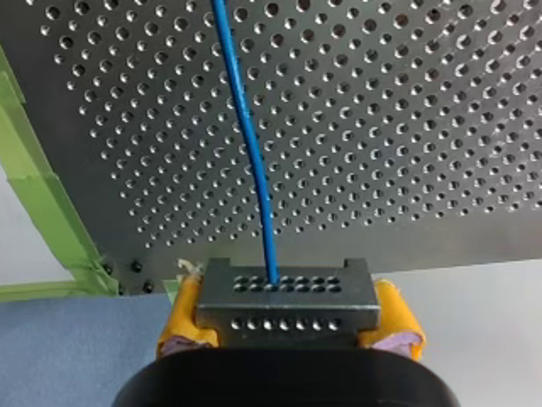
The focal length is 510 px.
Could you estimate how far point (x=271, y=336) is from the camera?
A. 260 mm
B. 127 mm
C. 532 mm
B
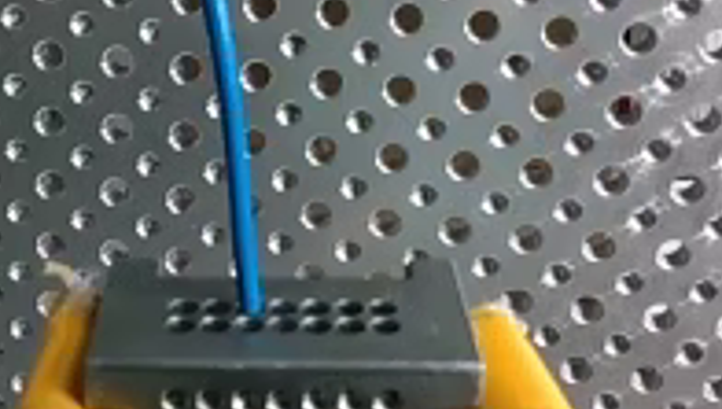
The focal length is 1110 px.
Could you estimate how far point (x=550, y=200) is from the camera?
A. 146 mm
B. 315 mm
B
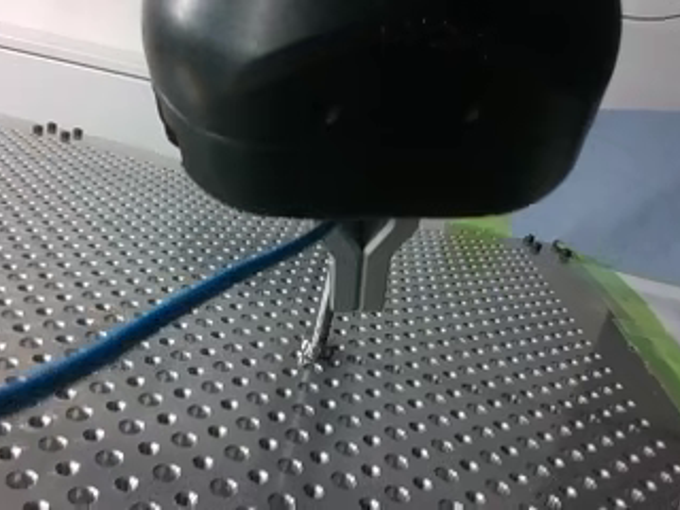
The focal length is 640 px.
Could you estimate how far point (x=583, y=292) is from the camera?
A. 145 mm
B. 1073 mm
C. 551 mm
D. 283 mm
C
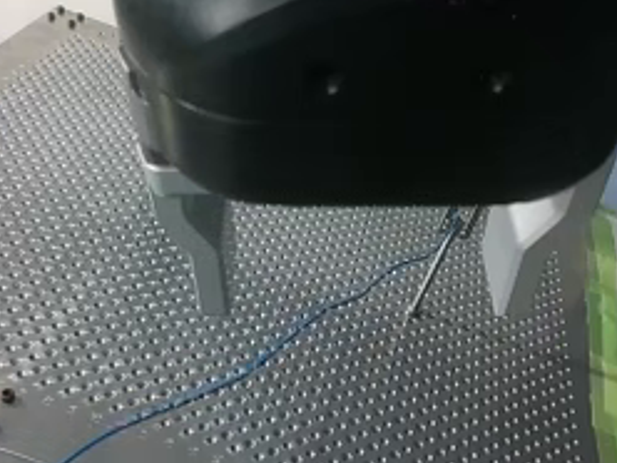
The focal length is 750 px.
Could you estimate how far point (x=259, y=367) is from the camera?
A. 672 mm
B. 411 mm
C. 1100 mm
A
